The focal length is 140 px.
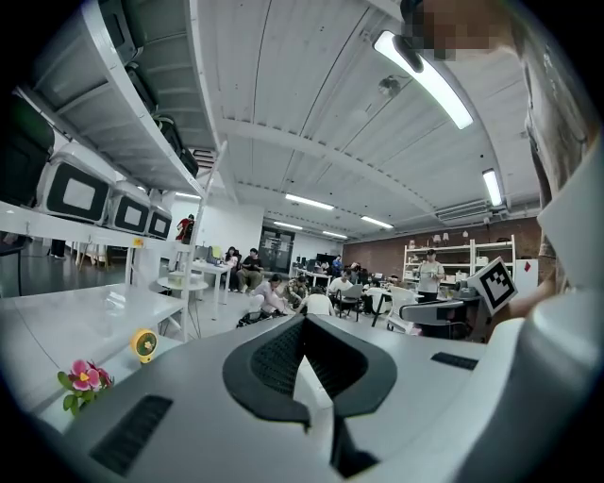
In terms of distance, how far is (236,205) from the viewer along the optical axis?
4414 millimetres

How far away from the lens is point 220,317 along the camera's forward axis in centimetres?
186.7

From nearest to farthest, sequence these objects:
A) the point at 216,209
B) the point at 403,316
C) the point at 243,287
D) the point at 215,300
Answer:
the point at 403,316 < the point at 215,300 < the point at 243,287 < the point at 216,209

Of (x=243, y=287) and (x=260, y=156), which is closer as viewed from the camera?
(x=260, y=156)

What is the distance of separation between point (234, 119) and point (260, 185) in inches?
82.21

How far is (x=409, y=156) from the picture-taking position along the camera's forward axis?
179.4 centimetres

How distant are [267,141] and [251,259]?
3058mm

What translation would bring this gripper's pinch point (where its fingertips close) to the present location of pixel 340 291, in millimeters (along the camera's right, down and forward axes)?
(742, 919, 2574)

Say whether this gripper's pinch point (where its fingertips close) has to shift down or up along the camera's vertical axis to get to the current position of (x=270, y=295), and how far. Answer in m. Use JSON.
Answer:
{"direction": "down", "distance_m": 0.843}

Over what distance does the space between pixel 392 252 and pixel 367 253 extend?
0.90 meters

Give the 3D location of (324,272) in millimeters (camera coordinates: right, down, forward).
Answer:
(699, 965, 4456)

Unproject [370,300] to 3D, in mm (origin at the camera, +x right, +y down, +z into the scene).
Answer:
(1767, 1521, 3340)

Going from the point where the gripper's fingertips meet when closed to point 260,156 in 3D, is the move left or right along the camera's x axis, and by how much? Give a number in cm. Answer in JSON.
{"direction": "left", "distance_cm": 84.4}

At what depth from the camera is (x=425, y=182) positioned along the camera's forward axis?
2254 mm

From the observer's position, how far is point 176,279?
3.501 ft

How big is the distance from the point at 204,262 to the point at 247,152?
222.7 centimetres

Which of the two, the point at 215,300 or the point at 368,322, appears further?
the point at 368,322

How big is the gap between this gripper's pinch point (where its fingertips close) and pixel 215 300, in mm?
2236

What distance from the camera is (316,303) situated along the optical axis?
1830 millimetres

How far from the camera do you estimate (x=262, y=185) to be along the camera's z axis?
3693mm

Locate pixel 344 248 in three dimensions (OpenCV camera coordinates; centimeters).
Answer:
(171.2, 26.4, 557.2)

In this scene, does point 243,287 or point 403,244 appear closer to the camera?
point 243,287

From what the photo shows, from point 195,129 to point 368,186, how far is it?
3.18m

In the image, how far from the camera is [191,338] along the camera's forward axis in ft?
3.76

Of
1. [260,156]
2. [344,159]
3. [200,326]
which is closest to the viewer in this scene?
[200,326]

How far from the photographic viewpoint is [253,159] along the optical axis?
8.649ft

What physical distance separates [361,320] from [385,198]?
302.2 cm
